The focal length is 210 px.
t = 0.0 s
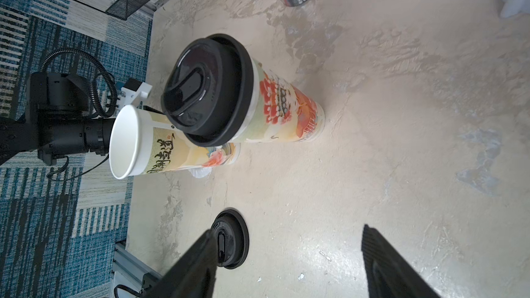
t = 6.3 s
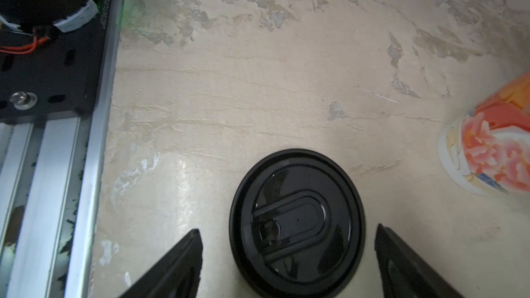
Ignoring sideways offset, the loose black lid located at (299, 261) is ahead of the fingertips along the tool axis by 0.01 m.
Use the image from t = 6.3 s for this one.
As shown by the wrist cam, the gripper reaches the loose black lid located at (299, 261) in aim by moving down.
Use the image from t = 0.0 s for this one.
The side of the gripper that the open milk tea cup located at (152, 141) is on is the left.
